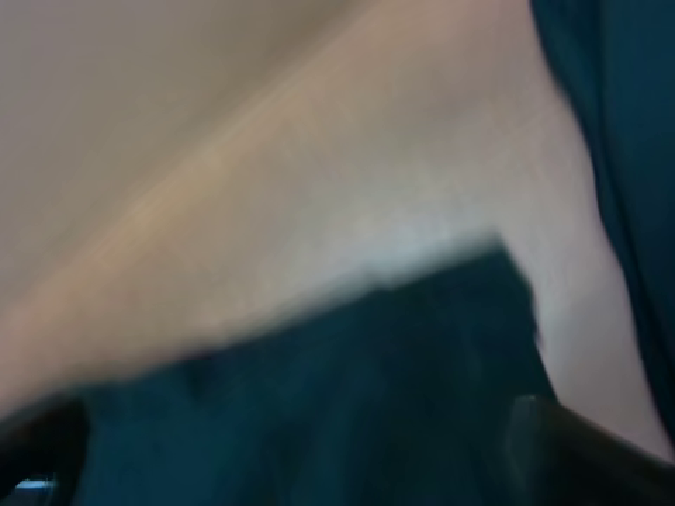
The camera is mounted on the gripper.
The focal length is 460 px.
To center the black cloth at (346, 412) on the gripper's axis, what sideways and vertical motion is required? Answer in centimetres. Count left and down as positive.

[-3, 14]

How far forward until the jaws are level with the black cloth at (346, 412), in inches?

6

